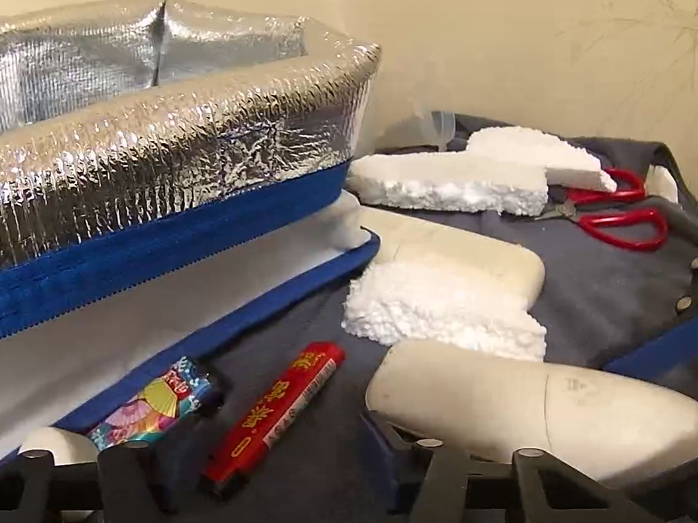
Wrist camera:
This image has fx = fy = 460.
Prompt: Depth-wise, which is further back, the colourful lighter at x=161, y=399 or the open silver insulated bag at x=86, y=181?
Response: the colourful lighter

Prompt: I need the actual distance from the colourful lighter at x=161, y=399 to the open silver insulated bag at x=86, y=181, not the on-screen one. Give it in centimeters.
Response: 9.5 cm

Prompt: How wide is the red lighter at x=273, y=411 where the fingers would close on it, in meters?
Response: 0.016 m

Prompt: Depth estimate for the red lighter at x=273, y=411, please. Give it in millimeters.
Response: 180 mm

